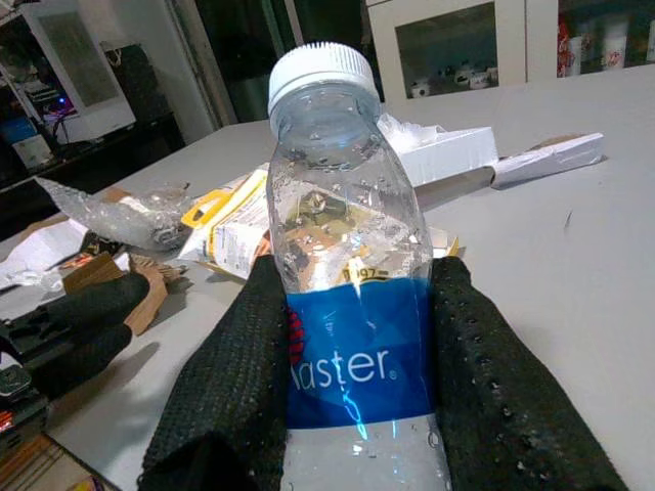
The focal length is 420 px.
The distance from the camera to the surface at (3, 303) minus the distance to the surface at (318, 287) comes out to 318 mm.
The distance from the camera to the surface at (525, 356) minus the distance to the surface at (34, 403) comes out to -120 mm.
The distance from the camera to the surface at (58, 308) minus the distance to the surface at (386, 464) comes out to 141 mm.
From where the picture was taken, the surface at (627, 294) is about 211 mm away.
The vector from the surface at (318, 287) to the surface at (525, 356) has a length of 37 mm.
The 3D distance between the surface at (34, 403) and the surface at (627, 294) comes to 293 mm.
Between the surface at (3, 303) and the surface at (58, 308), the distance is 259 mm.
